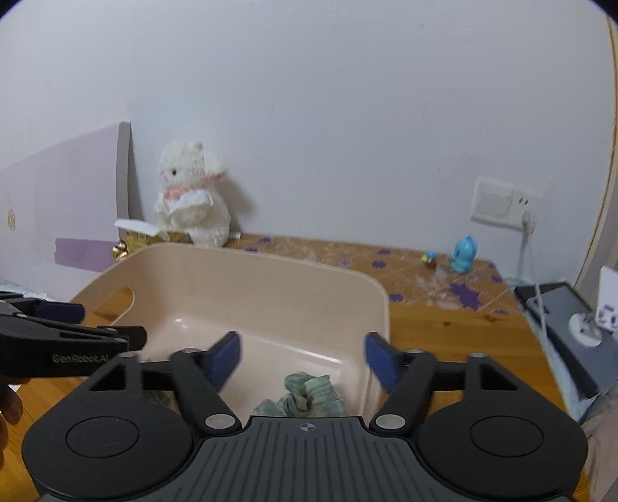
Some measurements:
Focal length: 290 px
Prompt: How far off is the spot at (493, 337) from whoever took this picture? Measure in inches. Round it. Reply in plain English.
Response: It's about 14 inches away.

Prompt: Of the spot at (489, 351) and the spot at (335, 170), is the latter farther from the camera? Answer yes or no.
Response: Yes

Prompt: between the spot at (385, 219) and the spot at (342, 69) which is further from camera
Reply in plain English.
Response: The spot at (385, 219) is farther.

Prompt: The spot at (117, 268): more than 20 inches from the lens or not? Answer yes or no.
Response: No

